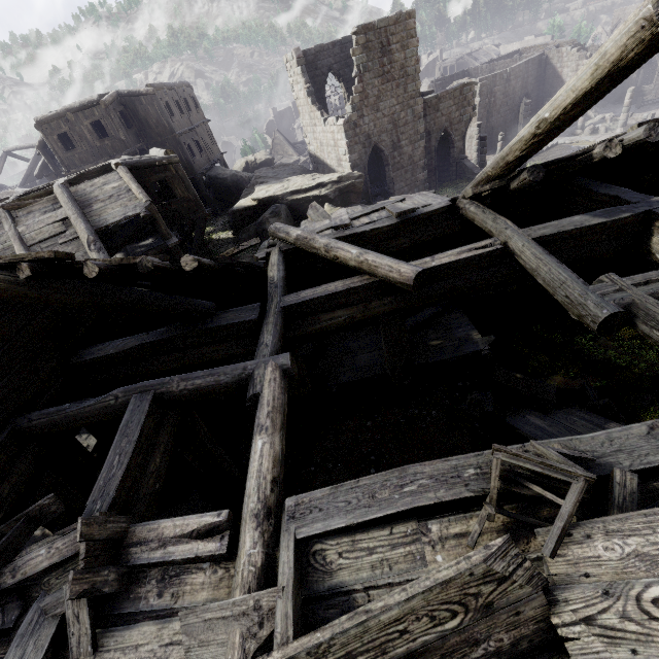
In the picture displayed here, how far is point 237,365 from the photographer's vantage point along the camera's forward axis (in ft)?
16.6

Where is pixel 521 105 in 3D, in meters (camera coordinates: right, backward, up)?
(21.47, -36.84, 25.04)

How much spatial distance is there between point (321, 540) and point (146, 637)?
1693 millimetres

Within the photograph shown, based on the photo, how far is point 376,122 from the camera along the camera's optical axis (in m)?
20.5

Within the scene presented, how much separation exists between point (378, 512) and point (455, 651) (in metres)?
1.03

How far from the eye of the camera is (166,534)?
333 cm

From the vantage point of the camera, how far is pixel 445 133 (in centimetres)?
2459

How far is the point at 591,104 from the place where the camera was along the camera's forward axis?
3941 millimetres

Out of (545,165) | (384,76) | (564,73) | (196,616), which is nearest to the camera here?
(196,616)

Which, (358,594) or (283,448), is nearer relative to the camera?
(358,594)

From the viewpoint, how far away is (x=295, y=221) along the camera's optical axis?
66.3ft

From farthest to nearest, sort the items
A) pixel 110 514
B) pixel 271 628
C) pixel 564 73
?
pixel 564 73
pixel 110 514
pixel 271 628

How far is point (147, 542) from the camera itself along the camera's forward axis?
3.32 m

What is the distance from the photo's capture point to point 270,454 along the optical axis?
3.70 metres

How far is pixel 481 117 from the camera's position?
109ft

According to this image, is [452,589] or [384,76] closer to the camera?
[452,589]

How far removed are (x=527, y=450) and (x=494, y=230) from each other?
480 cm

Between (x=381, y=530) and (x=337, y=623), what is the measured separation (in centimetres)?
98

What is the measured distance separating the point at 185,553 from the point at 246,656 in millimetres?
1081

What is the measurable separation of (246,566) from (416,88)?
25488 mm

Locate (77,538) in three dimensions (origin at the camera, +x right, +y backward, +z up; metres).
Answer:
(-2.31, -3.03, -1.91)

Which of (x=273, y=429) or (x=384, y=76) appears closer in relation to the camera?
(x=273, y=429)

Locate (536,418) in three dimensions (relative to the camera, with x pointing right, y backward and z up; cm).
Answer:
(436, -692, -187)
